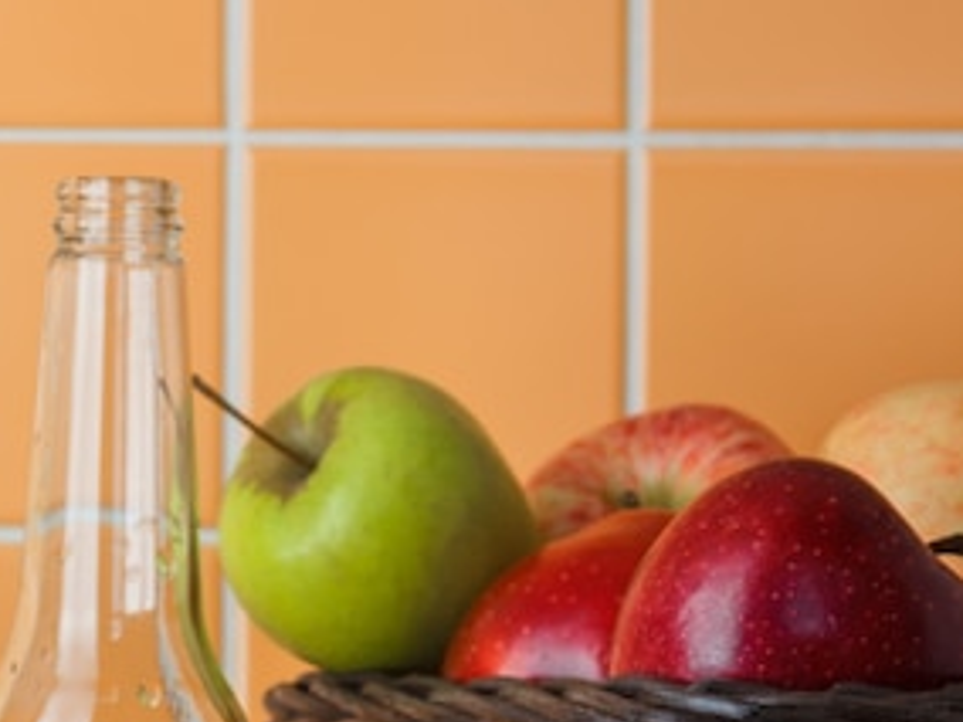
**Question:** Report the depth value at the apple in basket at [367, 520]. Roughly is fine. Don't use digits.
**Answer:** One hundred thirteen centimetres.

**Question:** Looking at the apple in basket at [367, 520], how wide is it? Roughly is fine. Don't use digits.
**Answer:** Seven centimetres.

**Question:** Tell me how far into the scene the red apple with speckles at [554, 605] sits, measured from the camera. Roughly is fine. Don't use digits.
**Answer:** One hundred eight centimetres.

